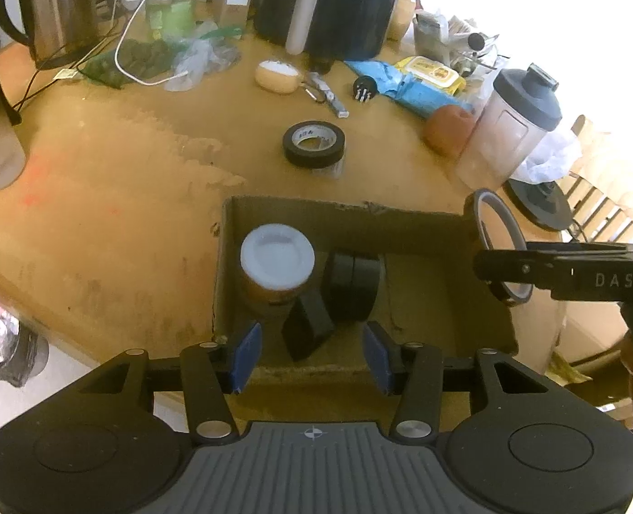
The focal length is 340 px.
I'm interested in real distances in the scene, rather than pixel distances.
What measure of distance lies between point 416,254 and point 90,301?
1.060 feet

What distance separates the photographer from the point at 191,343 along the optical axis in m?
0.26

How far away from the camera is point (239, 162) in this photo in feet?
1.21

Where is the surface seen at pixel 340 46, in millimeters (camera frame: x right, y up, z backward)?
(44, 376, -518)

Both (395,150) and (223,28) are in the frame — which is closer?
(395,150)

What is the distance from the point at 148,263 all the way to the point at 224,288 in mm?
111

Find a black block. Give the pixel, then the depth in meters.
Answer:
[307,330], 0.232 meters

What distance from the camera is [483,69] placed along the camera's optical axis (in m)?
0.53

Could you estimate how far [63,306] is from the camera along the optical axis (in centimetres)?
24.5

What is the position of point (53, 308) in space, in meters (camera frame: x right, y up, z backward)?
(-0.243, -0.049, -0.240)

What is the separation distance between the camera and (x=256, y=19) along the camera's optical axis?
20.36 inches

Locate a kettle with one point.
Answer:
(50,3)

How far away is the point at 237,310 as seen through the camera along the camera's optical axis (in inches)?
10.46

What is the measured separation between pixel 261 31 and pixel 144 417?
665mm

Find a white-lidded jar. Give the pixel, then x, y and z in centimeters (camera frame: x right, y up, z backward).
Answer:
[277,262], at (-2.8, -0.4, -24.1)

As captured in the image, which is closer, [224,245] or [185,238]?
[224,245]

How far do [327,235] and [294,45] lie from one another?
1.194 feet

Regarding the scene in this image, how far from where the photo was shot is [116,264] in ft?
0.91

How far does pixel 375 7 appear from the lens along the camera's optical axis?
1.504ft

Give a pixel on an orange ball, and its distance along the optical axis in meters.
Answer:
[444,129], 0.424 meters

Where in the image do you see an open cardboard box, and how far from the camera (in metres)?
[338, 215], 0.277 metres
